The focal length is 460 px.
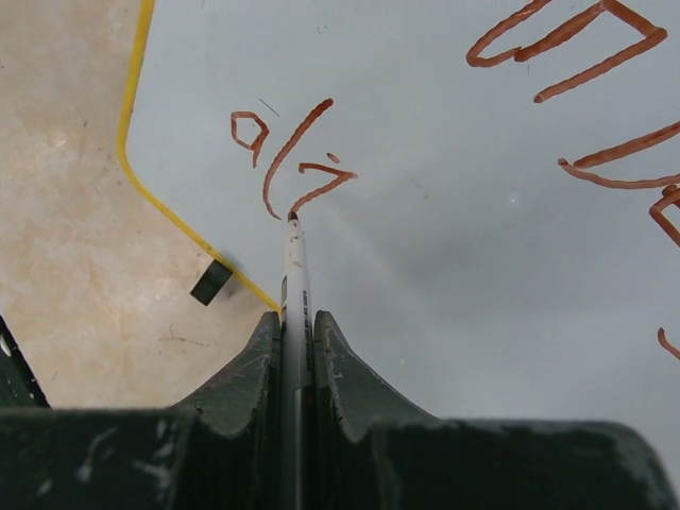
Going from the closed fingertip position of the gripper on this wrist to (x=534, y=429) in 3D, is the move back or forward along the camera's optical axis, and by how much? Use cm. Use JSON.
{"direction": "back", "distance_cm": 11.3}

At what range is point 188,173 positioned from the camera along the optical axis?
0.765ft

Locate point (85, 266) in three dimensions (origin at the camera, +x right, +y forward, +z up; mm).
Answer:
(-165, 287, -7)

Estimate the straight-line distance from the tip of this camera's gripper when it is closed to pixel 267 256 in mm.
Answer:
101

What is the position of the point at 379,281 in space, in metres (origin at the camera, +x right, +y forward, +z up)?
(0.018, 0.217, -0.012)

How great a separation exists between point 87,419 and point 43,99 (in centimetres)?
32.7

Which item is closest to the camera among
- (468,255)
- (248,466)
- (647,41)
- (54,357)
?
(248,466)

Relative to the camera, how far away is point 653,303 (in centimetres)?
16.6

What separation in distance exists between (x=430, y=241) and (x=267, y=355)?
110 millimetres

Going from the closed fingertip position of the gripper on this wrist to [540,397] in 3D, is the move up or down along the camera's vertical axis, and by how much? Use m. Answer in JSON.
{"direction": "down", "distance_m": 0.044}

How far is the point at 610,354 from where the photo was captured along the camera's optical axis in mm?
185

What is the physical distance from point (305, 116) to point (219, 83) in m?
0.042

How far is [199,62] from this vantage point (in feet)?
0.624

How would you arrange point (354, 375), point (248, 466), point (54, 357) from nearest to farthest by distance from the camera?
point (248, 466), point (354, 375), point (54, 357)

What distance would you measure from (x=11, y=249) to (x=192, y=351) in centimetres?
13.6

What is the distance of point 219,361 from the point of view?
29.2 centimetres

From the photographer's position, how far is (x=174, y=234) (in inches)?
11.44

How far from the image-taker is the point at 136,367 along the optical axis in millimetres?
289

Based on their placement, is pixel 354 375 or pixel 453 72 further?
pixel 453 72

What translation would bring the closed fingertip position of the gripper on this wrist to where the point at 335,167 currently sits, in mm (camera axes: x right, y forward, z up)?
(10, 44, 58)

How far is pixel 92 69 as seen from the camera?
0.946 feet

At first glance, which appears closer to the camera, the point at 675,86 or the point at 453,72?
the point at 675,86

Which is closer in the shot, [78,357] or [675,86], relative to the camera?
[675,86]

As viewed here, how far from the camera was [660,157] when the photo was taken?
0.462ft

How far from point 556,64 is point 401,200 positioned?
0.071m

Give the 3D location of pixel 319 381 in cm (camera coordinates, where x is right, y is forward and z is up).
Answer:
(-0.4, 9.3, -2.6)

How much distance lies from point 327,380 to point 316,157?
0.124 metres
